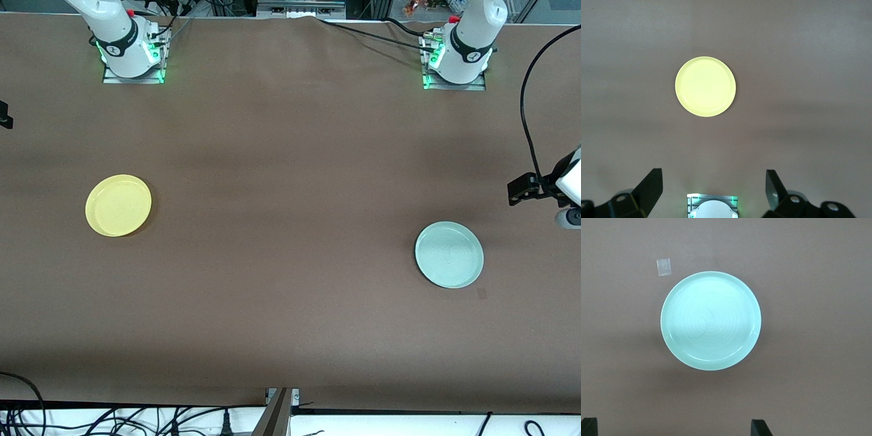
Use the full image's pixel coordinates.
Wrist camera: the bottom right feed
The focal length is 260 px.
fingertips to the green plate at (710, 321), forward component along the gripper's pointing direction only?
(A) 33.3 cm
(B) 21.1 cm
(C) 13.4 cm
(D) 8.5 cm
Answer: A
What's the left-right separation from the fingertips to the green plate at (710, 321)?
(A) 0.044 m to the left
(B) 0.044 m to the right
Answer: B
